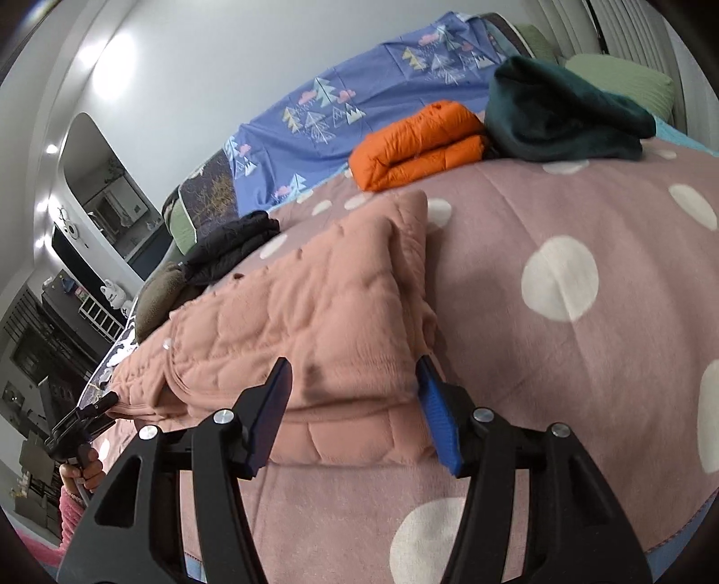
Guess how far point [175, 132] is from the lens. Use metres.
1.24
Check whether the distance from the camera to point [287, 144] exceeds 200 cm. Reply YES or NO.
NO
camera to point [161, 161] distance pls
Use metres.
1.38
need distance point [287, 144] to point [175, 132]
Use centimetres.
89
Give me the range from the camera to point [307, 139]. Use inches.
42
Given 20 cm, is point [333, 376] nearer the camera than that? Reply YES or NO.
YES
